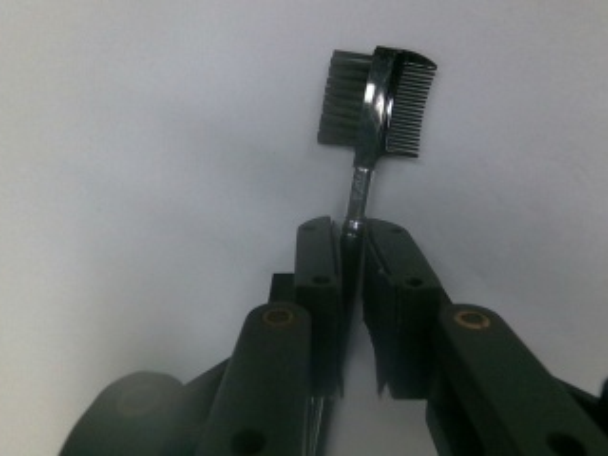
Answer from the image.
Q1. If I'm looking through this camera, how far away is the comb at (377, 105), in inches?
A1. approximately 3.5 in

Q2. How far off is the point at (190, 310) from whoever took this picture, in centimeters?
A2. approximately 11.7 cm

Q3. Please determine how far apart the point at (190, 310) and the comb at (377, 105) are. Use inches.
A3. approximately 2.9 in

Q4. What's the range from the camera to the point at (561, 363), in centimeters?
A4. approximately 10.5 cm

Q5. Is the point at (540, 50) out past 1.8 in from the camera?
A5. yes

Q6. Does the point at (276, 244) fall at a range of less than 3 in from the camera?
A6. no

